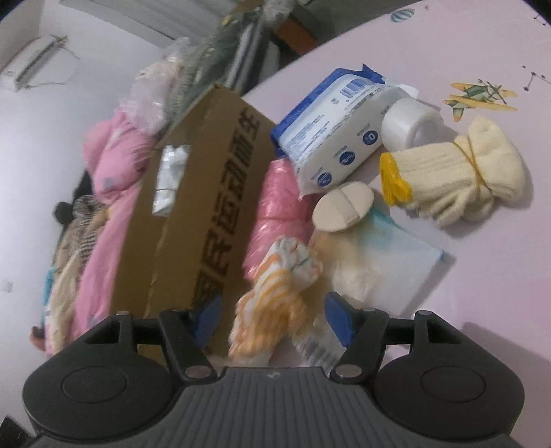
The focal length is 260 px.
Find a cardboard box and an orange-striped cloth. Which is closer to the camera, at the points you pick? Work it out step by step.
Cardboard box: at (184, 258), depth ≈ 20.7 cm
Orange-striped cloth: at (272, 310), depth ≈ 16.3 cm
Depths: 16.3 < 20.7
Closer to the camera: orange-striped cloth
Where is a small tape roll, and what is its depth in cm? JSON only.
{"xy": [412, 123], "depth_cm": 13.7}
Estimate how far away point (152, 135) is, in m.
0.660
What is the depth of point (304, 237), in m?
0.218
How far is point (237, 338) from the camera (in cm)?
18.1
